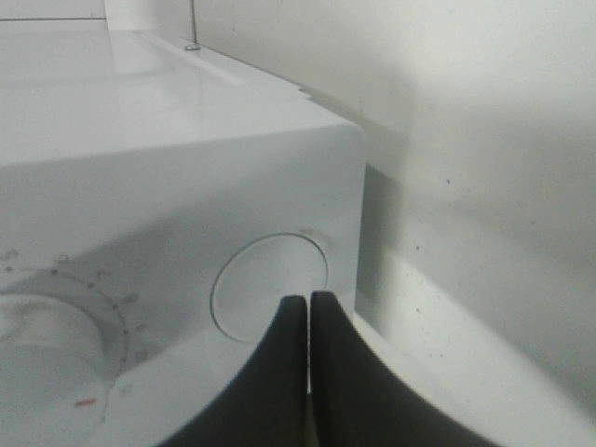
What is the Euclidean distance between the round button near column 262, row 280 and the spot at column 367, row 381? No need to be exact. ~5 cm
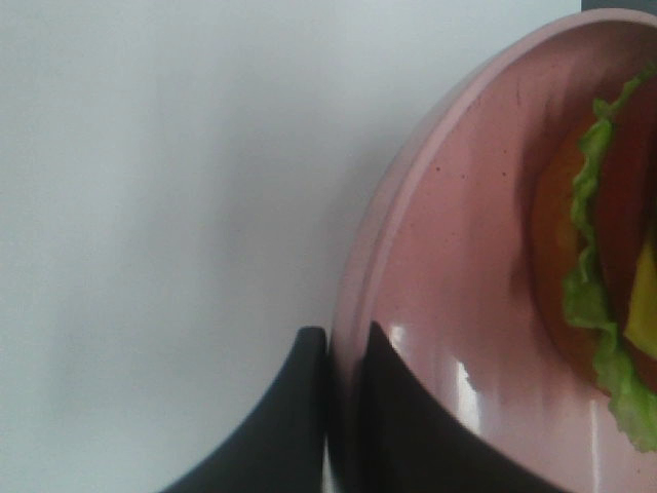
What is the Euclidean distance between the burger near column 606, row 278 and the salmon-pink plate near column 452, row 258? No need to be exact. ~4 cm
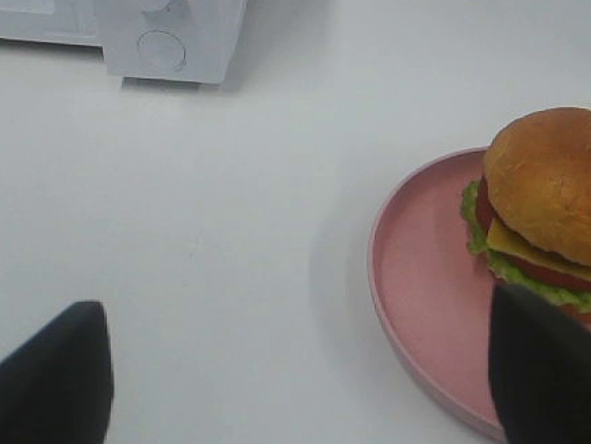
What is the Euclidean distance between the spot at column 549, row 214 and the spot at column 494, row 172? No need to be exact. ~4 cm
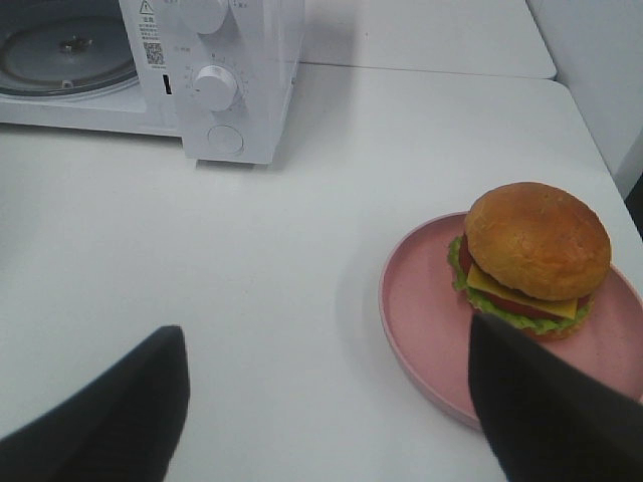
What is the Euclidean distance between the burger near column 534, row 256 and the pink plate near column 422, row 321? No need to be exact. ~10 cm
